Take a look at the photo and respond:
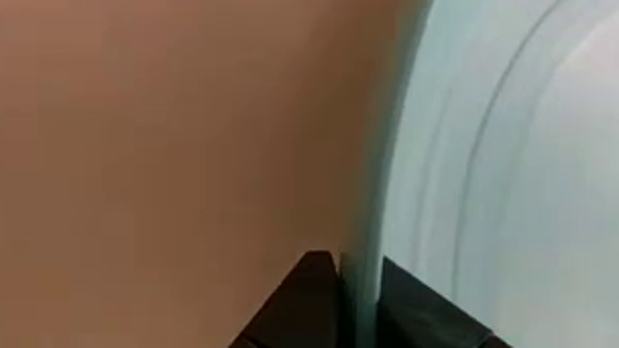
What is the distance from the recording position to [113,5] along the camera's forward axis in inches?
5.92

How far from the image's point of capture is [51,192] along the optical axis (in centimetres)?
14.4

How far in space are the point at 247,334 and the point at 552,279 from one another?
106mm

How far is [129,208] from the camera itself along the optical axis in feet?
0.499

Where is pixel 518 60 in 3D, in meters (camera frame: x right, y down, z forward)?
(0.047, -0.026, 0.151)

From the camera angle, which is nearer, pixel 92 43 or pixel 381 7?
pixel 92 43

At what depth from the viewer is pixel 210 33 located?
16.1cm

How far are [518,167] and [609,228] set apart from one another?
0.109 feet

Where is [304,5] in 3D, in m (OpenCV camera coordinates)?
(-0.001, -0.044, 0.173)

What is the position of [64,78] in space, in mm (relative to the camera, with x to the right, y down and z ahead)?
(-54, -21, 145)

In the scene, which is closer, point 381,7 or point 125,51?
point 125,51

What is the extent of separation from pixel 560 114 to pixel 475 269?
0.044 m

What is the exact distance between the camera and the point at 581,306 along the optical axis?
16.3 cm

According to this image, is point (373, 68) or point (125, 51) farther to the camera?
point (373, 68)

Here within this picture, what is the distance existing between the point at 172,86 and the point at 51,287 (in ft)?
0.174

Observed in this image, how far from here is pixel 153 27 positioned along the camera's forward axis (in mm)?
155

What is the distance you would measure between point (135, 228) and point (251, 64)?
4.9cm

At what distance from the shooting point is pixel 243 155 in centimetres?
16.5

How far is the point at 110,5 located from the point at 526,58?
0.311ft

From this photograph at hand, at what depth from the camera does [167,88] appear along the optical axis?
0.513 feet

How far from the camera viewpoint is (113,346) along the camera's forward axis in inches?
5.91
